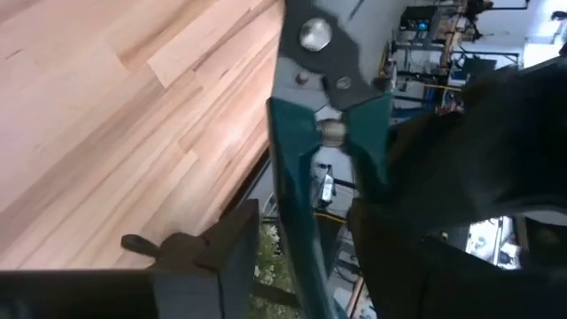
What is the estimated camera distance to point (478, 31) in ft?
16.22

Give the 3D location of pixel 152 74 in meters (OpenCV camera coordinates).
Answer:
(-0.154, -0.105, 0.345)

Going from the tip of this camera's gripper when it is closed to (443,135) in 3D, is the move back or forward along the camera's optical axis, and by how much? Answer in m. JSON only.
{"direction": "forward", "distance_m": 0.027}

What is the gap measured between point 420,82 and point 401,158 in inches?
195.13

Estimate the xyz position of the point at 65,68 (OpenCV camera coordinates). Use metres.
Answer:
(-0.202, -0.087, 0.267)

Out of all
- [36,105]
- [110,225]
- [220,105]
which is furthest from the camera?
[220,105]

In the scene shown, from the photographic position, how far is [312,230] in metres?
0.11

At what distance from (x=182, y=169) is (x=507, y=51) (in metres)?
6.18

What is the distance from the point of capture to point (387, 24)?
4.02 m

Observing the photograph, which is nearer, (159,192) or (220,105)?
(159,192)

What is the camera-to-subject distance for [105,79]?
0.30m

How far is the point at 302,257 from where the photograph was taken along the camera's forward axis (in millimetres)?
109

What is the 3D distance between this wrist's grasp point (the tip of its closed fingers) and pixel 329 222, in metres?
2.40

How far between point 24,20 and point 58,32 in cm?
2.4

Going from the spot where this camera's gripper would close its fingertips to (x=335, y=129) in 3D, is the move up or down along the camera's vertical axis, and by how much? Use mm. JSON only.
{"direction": "up", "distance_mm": 30}

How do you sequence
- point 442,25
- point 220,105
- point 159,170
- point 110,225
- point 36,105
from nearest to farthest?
point 36,105 < point 110,225 < point 159,170 < point 220,105 < point 442,25

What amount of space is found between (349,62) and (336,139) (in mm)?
28

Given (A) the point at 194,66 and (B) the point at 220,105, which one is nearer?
(A) the point at 194,66

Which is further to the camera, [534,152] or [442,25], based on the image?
[442,25]

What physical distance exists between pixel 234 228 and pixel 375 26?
160.95 inches

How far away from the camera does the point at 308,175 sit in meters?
0.11

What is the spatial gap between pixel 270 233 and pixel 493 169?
0.32 meters

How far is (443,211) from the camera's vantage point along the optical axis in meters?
0.10

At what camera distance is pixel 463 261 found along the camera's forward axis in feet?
0.20

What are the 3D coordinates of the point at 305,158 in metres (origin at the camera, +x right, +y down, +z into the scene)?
(0.009, -0.001, 0.105)

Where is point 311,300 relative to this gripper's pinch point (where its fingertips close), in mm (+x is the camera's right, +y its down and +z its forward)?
(1, 35, 1)

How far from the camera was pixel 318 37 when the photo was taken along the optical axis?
10.1 centimetres
